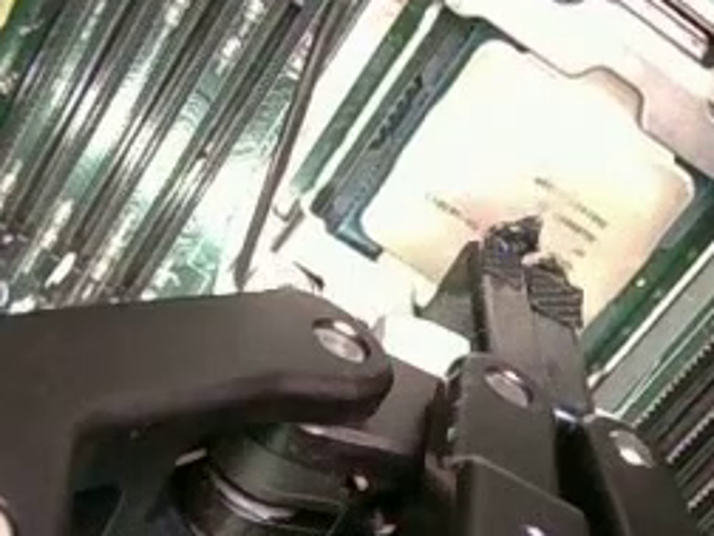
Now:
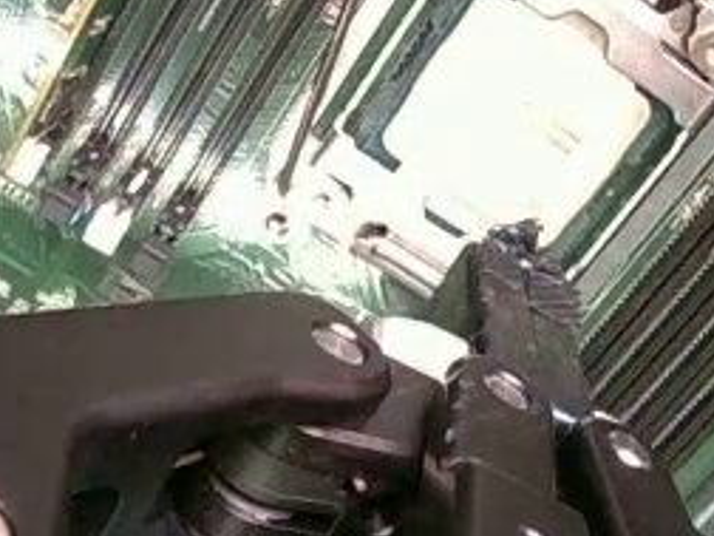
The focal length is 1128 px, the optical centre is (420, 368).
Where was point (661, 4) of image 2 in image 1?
[708, 57]
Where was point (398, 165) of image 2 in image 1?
[379, 253]
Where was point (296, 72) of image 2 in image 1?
[253, 138]
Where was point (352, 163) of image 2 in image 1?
[323, 249]
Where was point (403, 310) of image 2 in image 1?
hidden
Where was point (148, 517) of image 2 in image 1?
on the gripper
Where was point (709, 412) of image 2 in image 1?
out of view
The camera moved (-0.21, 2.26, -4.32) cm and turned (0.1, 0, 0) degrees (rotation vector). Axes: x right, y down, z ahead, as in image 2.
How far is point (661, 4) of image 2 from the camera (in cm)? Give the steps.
Match in image 1: (708, 57)
Lens distortion: small
Corrected for the turn = (708, 57) rotated by (-0.1, 0, 0) degrees = (708, 59)
Shift in y = 59 - 4 = 55 px
Pixels from centre = 59 - 368 = -309 px
Depth = (focal length · move down - pixels from centre · move ahead) / shift = (1128 · 2.26 - (-309) · (-4.32)) / 55 = (2549.28 - 1334.88) / 55 = 1214.4 / 55 = 22.1 cm
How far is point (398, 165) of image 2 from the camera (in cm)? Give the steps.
Match in image 1: (379, 253)
Lens distortion: small
Corrected for the turn = (379, 253) rotated by (-0.1, 0, 0) degrees = (379, 255)
Shift in y = 255 - 165 = 90 px
Pixels from centre = 255 - 368 = -113 px
Depth = (focal length · move down - pixels from centre · move ahead) / shift = (1128 · 2.26 - (-113) · (-4.32)) / 90 = (2549.28 - 488.16) / 90 = 2061.12 / 90 = 22.9 cm
